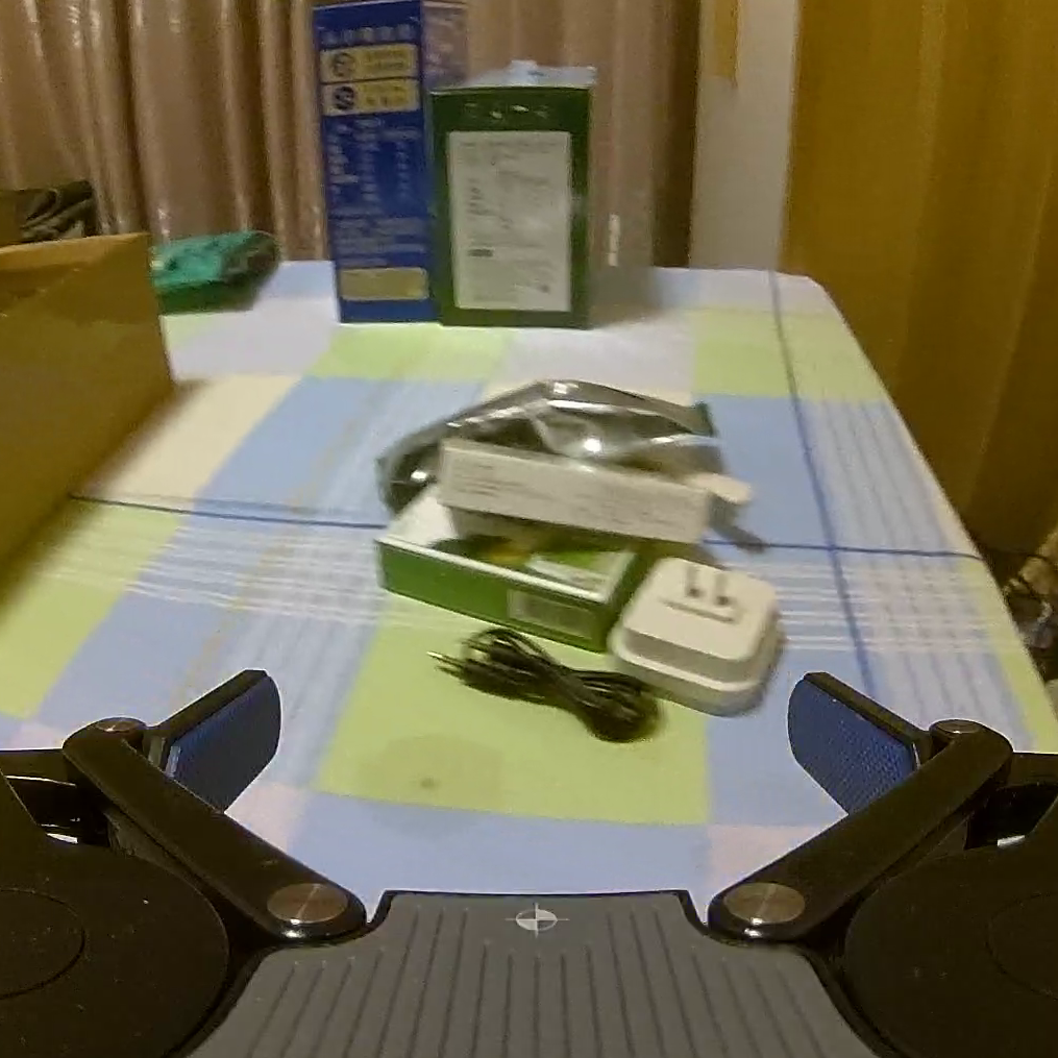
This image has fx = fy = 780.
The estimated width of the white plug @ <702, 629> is 65 mm.
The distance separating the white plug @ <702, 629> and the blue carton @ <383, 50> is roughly 485 mm.
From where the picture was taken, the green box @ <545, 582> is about 331 mm away.
